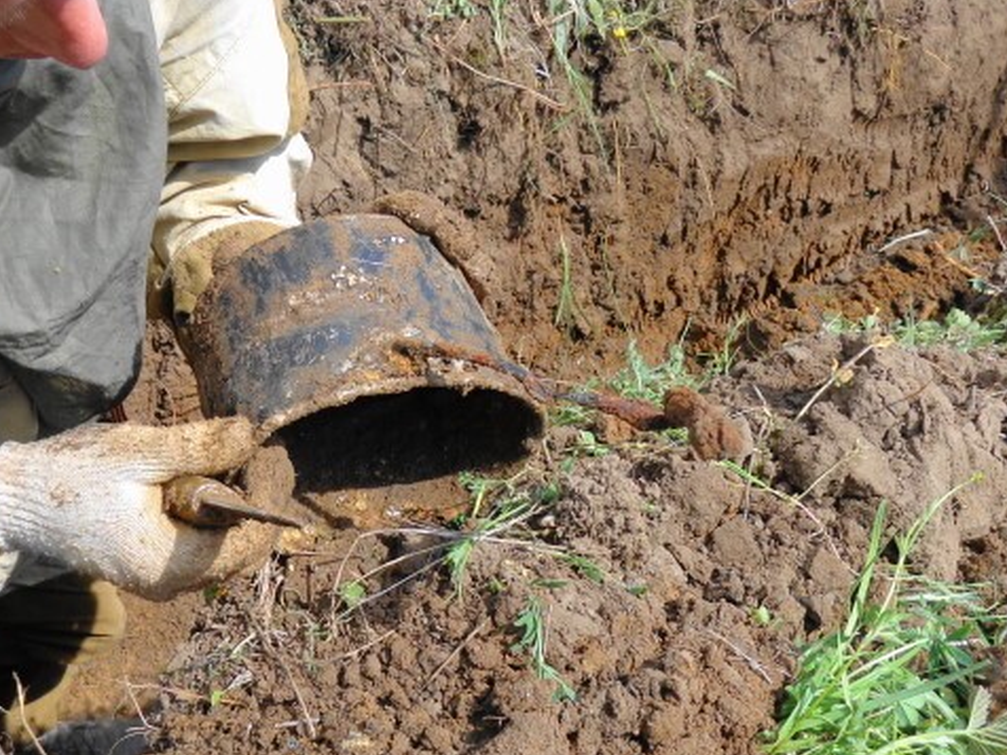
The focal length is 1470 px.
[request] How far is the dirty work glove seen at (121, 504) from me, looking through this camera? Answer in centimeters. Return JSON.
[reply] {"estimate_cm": 72}
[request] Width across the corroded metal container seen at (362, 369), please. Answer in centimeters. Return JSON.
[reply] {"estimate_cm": 15}
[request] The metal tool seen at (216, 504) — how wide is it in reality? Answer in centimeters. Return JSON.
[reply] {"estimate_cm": 2}
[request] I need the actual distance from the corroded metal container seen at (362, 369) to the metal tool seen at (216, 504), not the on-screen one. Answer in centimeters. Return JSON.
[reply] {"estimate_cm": 11}
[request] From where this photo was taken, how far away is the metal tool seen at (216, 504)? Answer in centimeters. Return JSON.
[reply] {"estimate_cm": 71}
